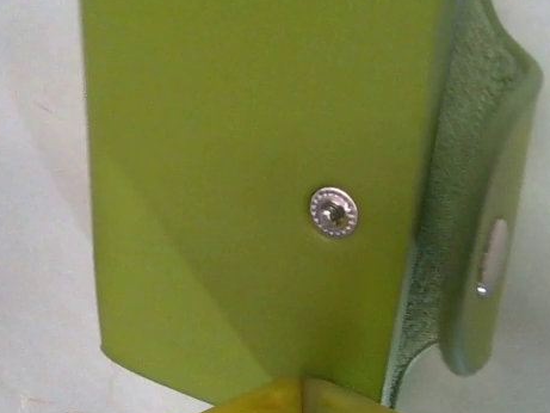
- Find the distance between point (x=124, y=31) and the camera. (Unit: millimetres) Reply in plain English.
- Seen from the camera, point (x=124, y=31) lies at a depth of 93 mm.
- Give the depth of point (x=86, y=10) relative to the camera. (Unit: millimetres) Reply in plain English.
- The photo places point (x=86, y=10) at a depth of 96 mm.
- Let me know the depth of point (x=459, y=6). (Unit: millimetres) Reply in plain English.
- The photo places point (x=459, y=6) at a depth of 73 mm.
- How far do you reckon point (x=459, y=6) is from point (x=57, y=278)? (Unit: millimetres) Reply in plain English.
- Between point (x=459, y=6) and point (x=57, y=278), the distance is 133 mm.
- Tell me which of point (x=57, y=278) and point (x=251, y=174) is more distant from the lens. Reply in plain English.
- Of the pair point (x=57, y=278) and point (x=251, y=174), the one farther out is point (x=57, y=278).
